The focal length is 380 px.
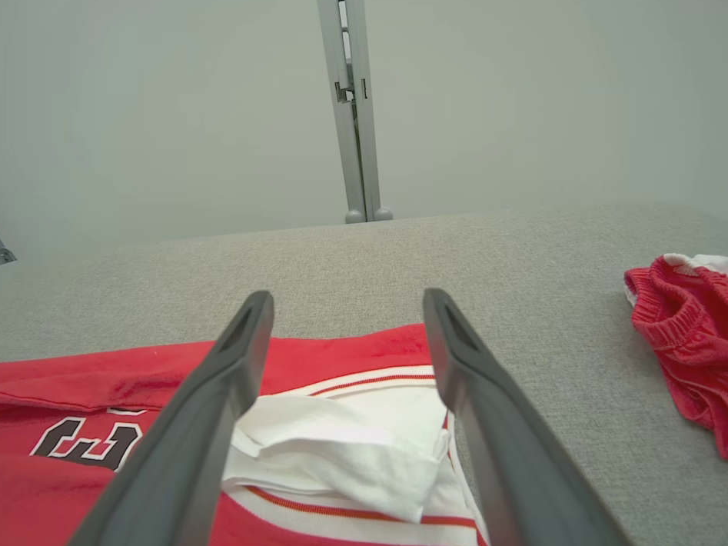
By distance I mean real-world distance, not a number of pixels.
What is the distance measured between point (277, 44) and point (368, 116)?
0.21 meters

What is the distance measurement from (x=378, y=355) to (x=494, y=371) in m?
0.19

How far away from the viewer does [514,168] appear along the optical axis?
0.78 meters

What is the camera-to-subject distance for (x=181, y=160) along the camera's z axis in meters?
0.82

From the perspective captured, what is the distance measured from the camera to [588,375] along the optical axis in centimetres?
25.9

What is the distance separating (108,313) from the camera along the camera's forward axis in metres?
0.37

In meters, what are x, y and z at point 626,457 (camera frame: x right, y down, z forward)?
(0.143, 0.101, 0.215)

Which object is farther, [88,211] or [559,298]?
[88,211]

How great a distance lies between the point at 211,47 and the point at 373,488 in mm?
799

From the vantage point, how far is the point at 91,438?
0.25 m

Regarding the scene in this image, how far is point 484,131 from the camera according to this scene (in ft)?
2.45

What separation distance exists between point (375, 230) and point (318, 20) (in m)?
0.45

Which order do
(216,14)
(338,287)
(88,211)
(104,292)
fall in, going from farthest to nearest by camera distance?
(88,211) > (216,14) > (104,292) > (338,287)

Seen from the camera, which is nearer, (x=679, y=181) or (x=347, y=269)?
(x=347, y=269)

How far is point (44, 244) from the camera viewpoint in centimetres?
95.9

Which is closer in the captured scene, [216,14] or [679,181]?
[216,14]

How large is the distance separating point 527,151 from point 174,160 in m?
0.74

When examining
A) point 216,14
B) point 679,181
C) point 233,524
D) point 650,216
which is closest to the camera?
point 233,524

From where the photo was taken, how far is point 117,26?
26.62 inches

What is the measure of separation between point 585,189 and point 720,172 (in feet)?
0.80

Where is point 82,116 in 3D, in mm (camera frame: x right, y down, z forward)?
(-614, -343, 772)

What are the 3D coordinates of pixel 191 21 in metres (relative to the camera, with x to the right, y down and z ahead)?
(-0.318, -0.468, 0.670)

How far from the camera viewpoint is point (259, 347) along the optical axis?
0.305ft
